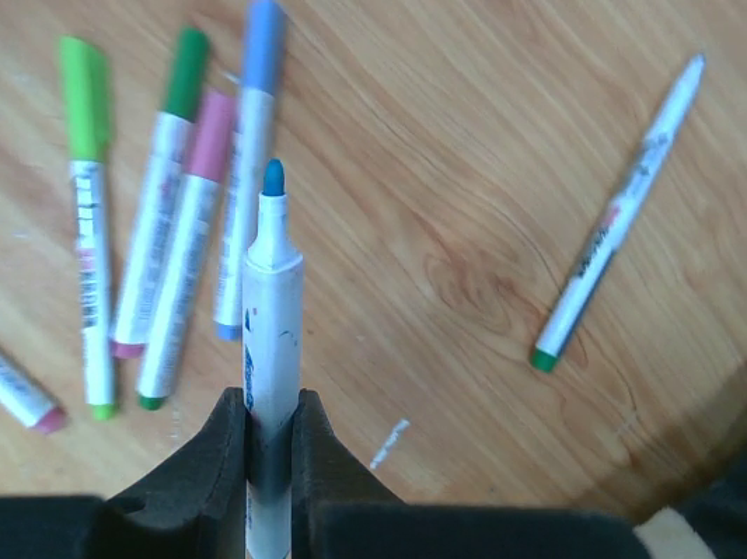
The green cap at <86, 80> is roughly 0.6 inches across.
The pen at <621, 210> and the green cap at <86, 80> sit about 8.0 inches from each other.
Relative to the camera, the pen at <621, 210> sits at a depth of 8.2 inches.
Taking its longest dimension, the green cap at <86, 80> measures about 1.6 inches.
